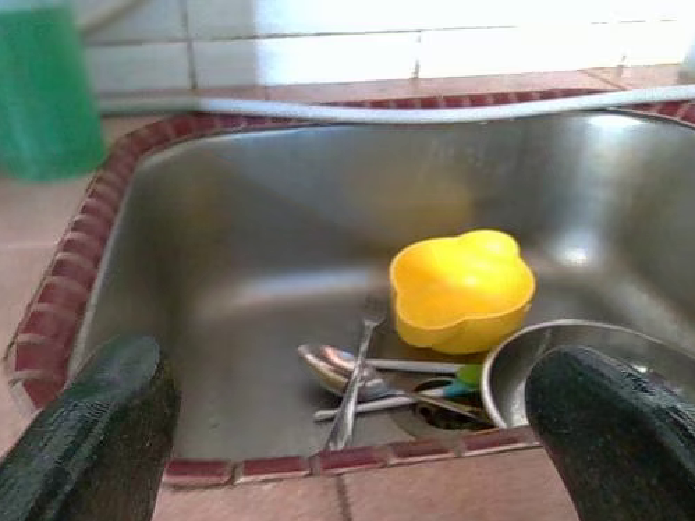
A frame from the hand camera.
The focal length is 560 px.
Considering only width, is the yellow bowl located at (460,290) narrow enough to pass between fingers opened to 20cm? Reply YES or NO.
YES

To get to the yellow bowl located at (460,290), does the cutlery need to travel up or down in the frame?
up

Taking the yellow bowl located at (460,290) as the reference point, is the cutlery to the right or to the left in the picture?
left

